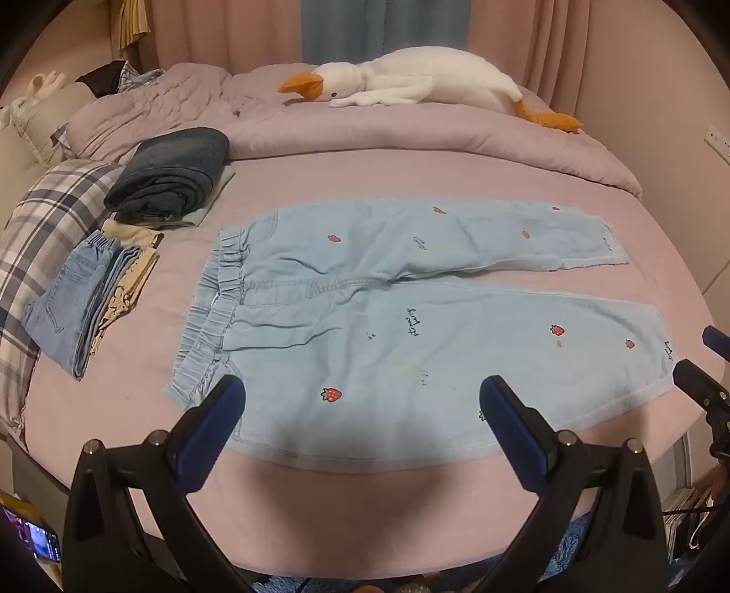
For my depth test, please say which of the pink bed located at (x=411, y=178) and the pale blue pants located at (x=411, y=319) is the farther object.
A) the pink bed
B) the pale blue pants
A
For my depth test, please say which of the surface at (x=471, y=508) and the surface at (x=369, y=325) is the farther object.
A) the surface at (x=471, y=508)
B) the surface at (x=369, y=325)
B
For my depth test, please say which of the surface at (x=546, y=385) and the surface at (x=554, y=310) is the farther object.
A) the surface at (x=554, y=310)
B) the surface at (x=546, y=385)
A
For my depth test, please say which of the surface at (x=289, y=254) and the surface at (x=374, y=492) is the farther object.
A) the surface at (x=289, y=254)
B) the surface at (x=374, y=492)
A
Measure the pale blue pants located at (x=411, y=319) to the pink bed located at (x=411, y=178), straight line.
A) 54.8 centimetres
B) 101.7 centimetres
C) 15.9 centimetres
D) 29.5 centimetres
D
